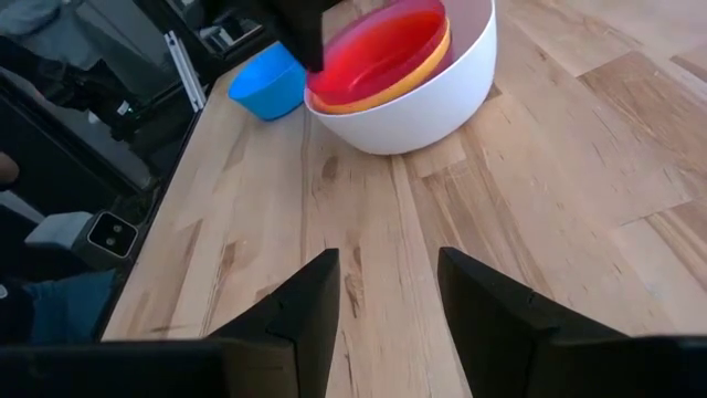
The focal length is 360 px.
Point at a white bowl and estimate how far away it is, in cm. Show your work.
Position in the image: (393, 128)
Edges: (337, 134), (496, 45)
Span in the image = √((496 − 337)² + (134 − 45)²) = 182 px
Physical span ≈ 12.6 cm
Distance = focal length × physical span ÷ span in the image = 360 × 12.6 ÷ 182 = 24.9 cm
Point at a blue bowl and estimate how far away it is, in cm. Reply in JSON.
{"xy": [266, 88], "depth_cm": 40.3}
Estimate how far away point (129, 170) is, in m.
2.353
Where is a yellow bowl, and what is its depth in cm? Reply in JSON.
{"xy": [418, 75], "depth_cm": 23.7}
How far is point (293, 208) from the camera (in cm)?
31.3
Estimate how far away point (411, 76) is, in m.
0.235
